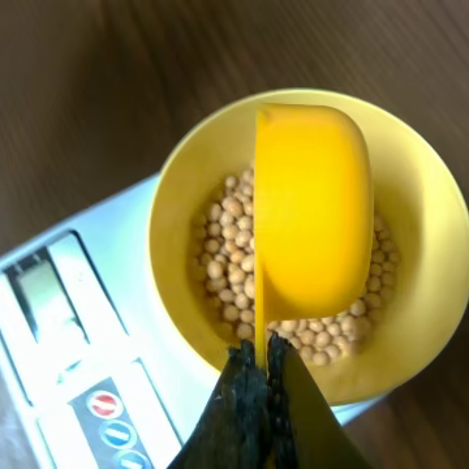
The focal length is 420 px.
How far should the jaws open to grab the scoop at (314, 196)? Use millimeters.

30 millimetres

Tell me the actual length of the scoop at (314, 196). Use millimeters.

58 millimetres

distance camera the scale at (108, 379)
Use millimeters.

196 millimetres

what depth is the scoop at (314, 196) at
Use millimeters.

102 millimetres

Report the depth value at the bowl at (418, 201). Use millimeters.

171 millimetres

